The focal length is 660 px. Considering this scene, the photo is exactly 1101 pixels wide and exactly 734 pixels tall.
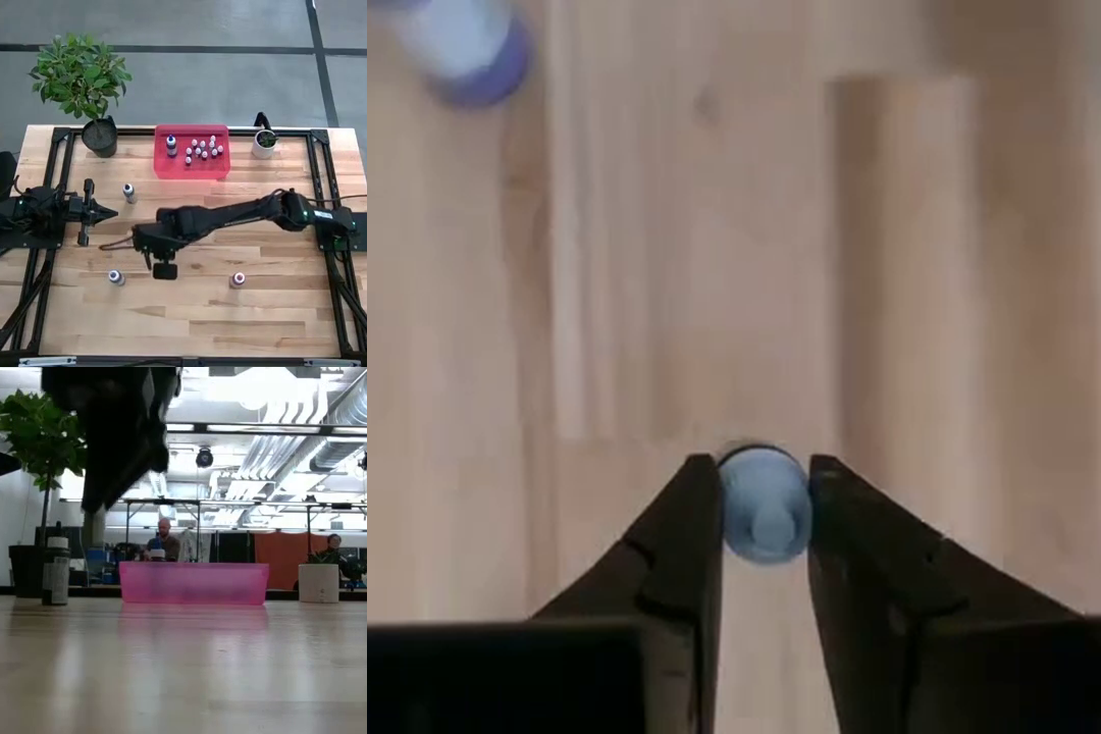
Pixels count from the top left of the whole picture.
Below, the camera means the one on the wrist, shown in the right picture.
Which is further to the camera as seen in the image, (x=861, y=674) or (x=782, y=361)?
(x=782, y=361)

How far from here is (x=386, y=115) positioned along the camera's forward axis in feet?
0.66

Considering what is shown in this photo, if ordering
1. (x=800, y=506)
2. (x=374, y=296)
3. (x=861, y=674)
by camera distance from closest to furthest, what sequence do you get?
(x=861, y=674), (x=800, y=506), (x=374, y=296)

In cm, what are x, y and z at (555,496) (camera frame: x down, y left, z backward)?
(4.0, 5.6, -20.4)

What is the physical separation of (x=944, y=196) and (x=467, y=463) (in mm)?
172

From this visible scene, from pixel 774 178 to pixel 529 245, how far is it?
7.9 centimetres

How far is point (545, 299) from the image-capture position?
0.670 ft

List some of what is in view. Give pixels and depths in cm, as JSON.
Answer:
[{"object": "small bottle", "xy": [758, 502], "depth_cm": 10.0}]

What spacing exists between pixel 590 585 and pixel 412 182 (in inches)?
7.14

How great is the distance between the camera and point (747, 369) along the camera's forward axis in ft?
0.68

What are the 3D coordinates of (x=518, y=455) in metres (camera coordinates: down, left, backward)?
(0.028, 0.067, -0.203)

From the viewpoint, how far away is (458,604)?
20.2 cm

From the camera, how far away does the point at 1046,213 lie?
0.699 ft

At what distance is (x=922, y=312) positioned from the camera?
211 millimetres

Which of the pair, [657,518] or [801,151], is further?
[801,151]

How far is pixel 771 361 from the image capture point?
208 mm

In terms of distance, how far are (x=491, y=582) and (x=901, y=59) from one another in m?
0.21

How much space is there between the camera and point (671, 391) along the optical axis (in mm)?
206
